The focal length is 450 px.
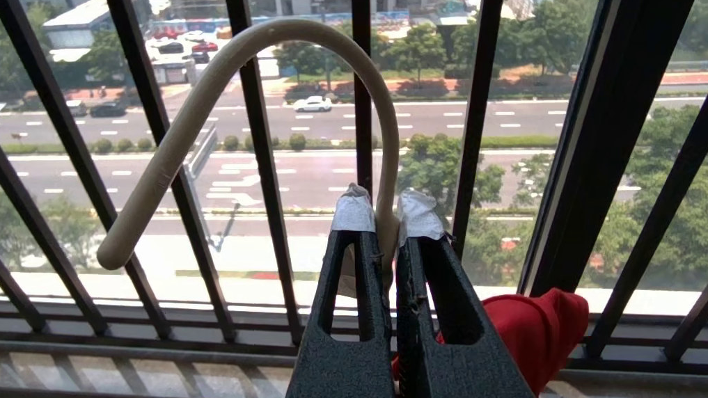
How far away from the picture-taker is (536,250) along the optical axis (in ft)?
2.264

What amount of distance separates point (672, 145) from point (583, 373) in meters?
0.435

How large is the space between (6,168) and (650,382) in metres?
1.114

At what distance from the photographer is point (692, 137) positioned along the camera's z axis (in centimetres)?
55.4

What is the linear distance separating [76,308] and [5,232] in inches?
7.75

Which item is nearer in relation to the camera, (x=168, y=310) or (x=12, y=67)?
(x=12, y=67)

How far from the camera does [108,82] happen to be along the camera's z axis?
586mm

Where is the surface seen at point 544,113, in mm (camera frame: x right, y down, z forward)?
(244, -109, 584)

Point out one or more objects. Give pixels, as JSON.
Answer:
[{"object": "hook", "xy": [232, 51]}]

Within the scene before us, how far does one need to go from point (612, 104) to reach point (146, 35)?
1.825 ft

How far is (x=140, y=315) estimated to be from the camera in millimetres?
864

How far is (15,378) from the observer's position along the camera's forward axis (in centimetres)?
81.7

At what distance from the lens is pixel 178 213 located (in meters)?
0.712

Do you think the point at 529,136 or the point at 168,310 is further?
the point at 168,310

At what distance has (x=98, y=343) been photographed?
33.47 inches

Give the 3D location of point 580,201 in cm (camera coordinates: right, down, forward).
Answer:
(30.4, 0.4, 60.7)

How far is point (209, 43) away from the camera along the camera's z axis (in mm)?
544
